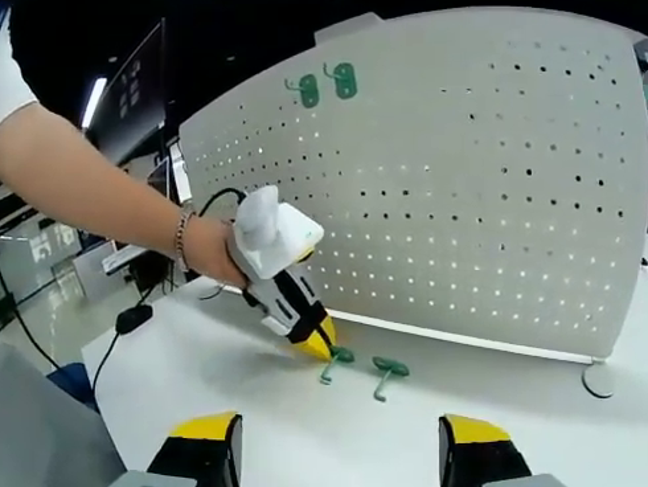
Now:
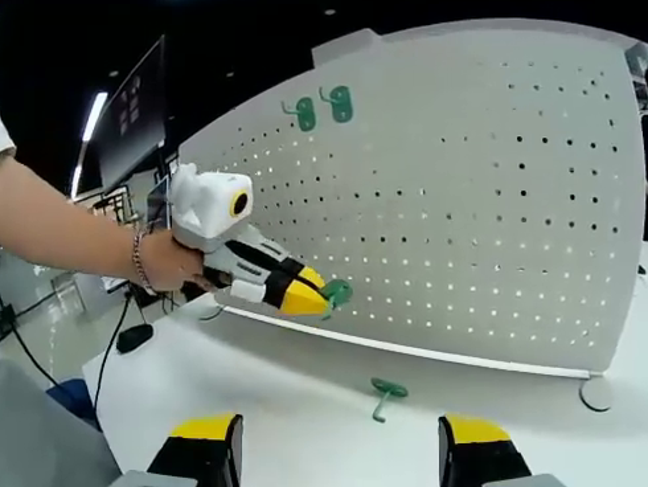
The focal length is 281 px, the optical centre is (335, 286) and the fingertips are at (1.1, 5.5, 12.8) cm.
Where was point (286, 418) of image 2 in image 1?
[287, 399]
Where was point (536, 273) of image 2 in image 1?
[540, 254]
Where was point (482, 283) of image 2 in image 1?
[485, 263]
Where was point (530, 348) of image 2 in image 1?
[533, 331]
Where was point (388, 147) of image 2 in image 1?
[392, 123]
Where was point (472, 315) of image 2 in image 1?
[476, 295]
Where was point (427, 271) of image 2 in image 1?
[431, 249]
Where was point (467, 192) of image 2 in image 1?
[473, 170]
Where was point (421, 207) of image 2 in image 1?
[425, 183]
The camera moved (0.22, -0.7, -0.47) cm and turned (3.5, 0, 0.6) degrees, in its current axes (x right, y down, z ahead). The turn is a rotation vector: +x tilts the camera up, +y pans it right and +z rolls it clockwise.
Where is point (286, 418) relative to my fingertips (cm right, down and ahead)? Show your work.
Match in image 1: (287, 399)
Lens distortion: too large to triangulate
Depth ≈ 28.2 cm
Right of the camera ≈ -5.4 cm
Down from the camera ≈ 14.6 cm
Offset = (right, down, depth) - fingertips = (-5.4, 14.6, 28.2) - (1.1, 5.5, 12.8) = (-6.5, 9.1, 15.4) cm
Would the fingertips close on that exact spot? no
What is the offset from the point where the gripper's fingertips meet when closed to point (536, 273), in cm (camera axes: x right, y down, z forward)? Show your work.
Match in image 1: (540, 254)
Lens distortion: too large to triangulate
Depth ≈ 22.9 cm
Right of the camera ≈ 20.2 cm
Down from the camera ≈ -1.4 cm
Offset = (right, down, depth) - fingertips = (20.2, -1.4, 22.9) - (1.1, 5.5, 12.8) = (19.1, -6.9, 10.1) cm
Would the fingertips close on that exact spot? no
